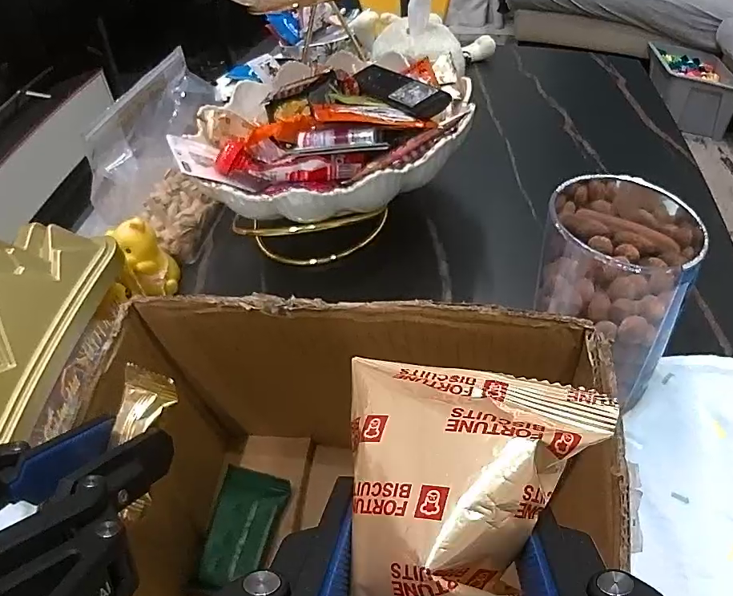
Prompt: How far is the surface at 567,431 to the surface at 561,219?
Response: 21.1 cm

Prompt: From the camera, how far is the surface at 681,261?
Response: 24.7 cm

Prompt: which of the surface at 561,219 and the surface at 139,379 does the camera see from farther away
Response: The surface at 561,219

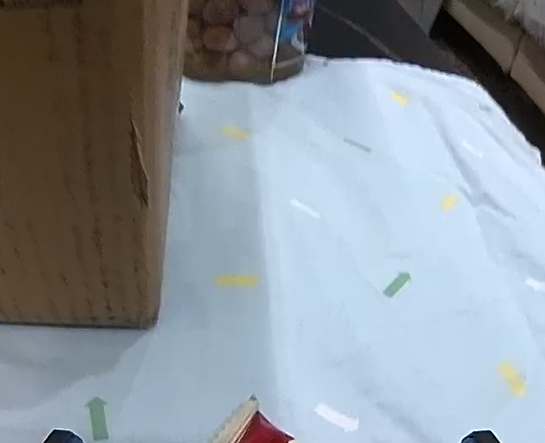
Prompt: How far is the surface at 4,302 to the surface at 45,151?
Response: 6.3 cm

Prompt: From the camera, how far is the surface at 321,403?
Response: 15.1 cm

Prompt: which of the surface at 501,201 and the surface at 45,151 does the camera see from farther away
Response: The surface at 501,201

